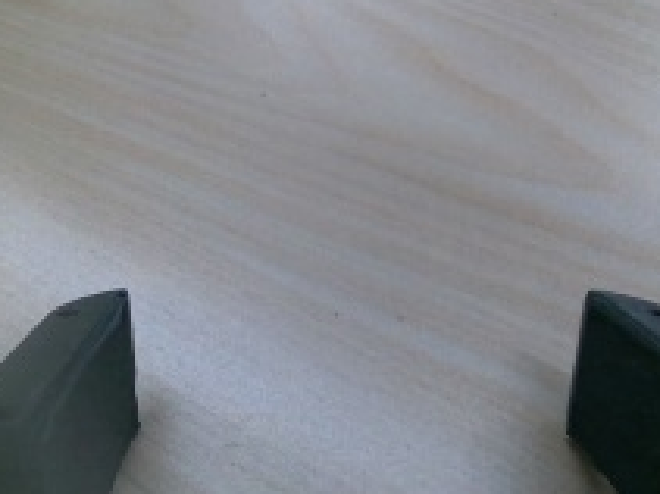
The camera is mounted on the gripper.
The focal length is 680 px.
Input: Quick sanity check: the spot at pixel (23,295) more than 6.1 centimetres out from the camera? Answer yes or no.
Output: Yes
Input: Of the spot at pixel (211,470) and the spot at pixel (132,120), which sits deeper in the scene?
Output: The spot at pixel (132,120)
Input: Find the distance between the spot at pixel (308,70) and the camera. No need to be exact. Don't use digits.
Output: Fifteen centimetres
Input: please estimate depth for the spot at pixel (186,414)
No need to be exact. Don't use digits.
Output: Eleven centimetres
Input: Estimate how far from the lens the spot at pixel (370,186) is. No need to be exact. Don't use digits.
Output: Thirteen centimetres
